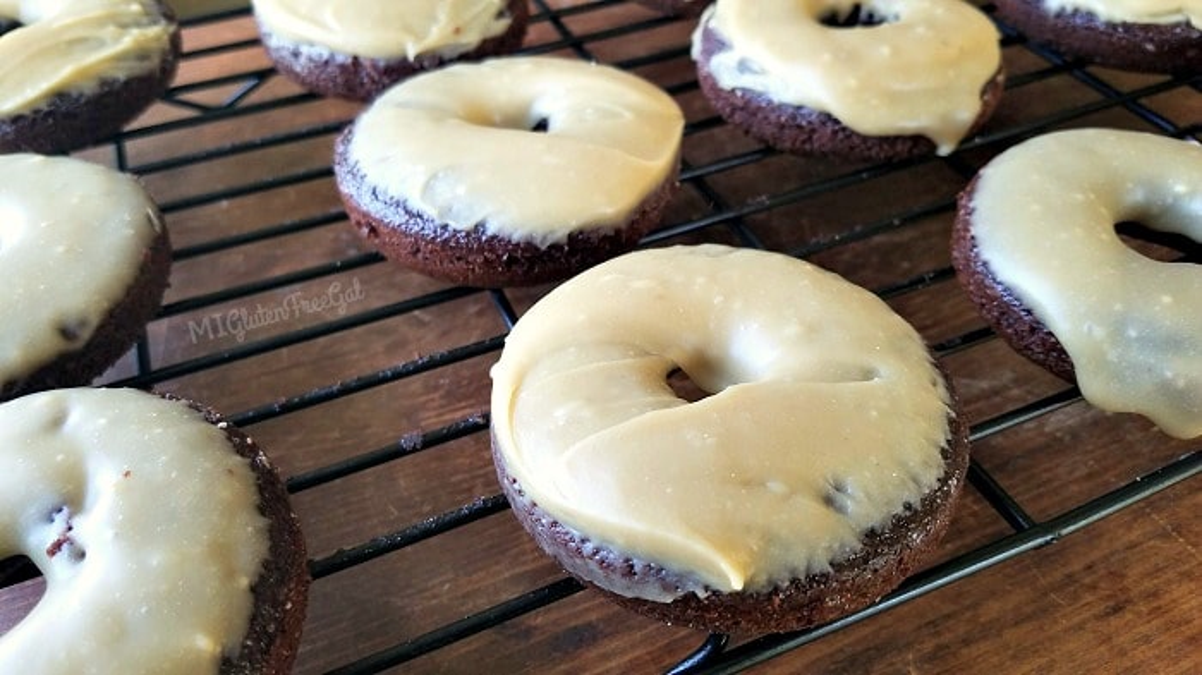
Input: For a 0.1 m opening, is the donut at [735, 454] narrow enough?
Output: Yes
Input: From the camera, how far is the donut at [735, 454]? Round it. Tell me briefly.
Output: From the lens, the donut at [735, 454] is about 25 cm away.
